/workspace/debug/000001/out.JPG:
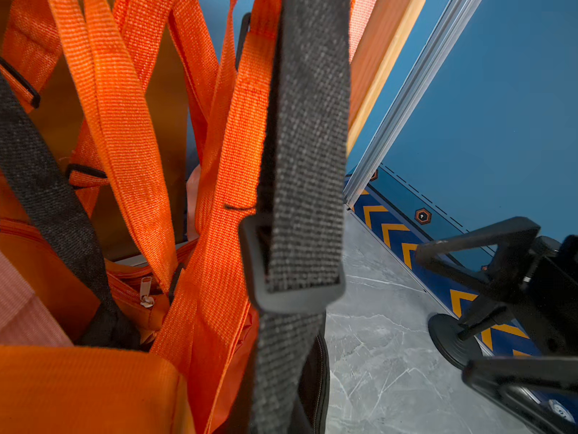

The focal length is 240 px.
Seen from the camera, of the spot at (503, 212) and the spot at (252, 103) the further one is the spot at (503, 212).
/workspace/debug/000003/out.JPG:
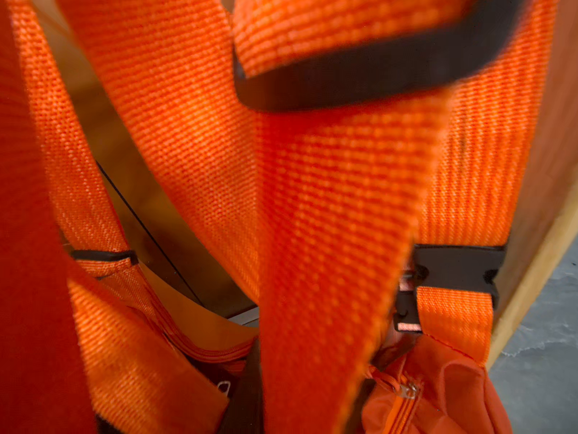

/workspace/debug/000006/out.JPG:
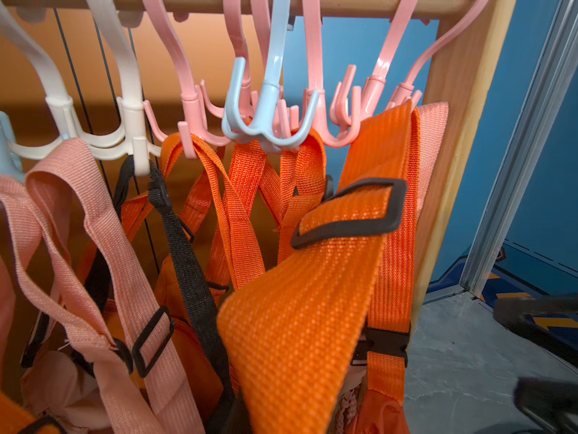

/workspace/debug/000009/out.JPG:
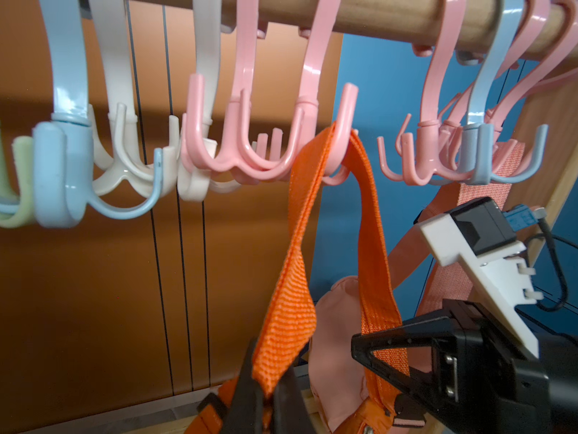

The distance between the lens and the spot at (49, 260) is 309 mm.
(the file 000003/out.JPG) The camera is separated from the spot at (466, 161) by 111 mm.
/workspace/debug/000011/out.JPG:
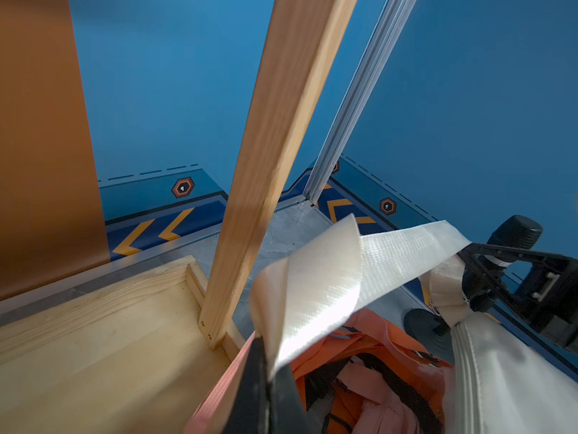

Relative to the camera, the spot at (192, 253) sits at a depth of 479 mm.
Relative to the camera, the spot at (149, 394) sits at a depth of 300 mm.
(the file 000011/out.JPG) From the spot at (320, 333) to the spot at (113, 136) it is 354 mm.
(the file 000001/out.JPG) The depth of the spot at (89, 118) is 106 mm.
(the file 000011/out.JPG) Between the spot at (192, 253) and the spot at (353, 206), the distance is 494 mm.
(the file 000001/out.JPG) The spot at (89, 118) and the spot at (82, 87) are 13 mm apart.
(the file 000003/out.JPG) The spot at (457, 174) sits 115 mm from the camera.
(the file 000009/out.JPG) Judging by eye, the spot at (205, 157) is 115 mm from the camera.
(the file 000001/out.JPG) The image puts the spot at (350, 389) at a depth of 447 mm.
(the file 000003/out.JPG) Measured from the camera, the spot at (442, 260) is 147 mm away.
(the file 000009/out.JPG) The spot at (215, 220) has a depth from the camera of 374 mm.
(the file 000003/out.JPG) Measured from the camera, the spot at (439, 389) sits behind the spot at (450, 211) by 73 mm.
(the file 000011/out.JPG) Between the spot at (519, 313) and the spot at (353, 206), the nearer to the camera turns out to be the spot at (519, 313).
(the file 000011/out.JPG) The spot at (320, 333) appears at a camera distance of 94 mm.
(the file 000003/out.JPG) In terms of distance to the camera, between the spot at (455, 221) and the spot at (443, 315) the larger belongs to the spot at (443, 315).
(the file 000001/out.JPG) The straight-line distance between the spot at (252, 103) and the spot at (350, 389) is 488 mm.
